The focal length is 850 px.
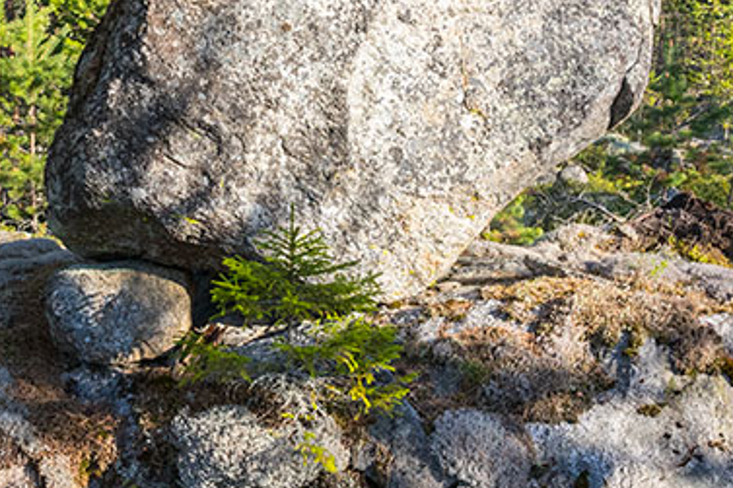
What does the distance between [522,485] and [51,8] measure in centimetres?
1121

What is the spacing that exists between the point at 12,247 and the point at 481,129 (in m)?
5.02

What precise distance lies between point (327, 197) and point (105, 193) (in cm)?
170

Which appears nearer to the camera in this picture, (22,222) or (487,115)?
(487,115)

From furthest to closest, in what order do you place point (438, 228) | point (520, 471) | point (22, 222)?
point (22, 222) → point (438, 228) → point (520, 471)

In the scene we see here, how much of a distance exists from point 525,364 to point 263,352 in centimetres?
195

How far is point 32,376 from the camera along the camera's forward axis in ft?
21.4

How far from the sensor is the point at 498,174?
723cm

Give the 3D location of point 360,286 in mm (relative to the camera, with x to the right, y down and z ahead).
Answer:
(-59, 327, 6597)

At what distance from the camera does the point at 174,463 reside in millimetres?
6010

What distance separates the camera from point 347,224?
6.66 meters

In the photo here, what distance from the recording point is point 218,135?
20.8 feet

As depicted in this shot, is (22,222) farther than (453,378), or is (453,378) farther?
(22,222)

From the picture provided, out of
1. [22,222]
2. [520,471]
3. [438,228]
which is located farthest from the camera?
[22,222]

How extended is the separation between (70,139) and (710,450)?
5327mm

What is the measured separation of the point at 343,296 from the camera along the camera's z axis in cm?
649

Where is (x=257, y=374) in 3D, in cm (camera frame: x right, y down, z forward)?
(-81, 95, 620)

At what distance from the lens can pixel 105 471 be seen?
6.06 meters

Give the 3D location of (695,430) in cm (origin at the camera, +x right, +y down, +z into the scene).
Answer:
(237, 135, 633)

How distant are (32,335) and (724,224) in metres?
7.42

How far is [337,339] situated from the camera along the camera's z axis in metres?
6.01

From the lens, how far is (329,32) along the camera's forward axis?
6.51 metres
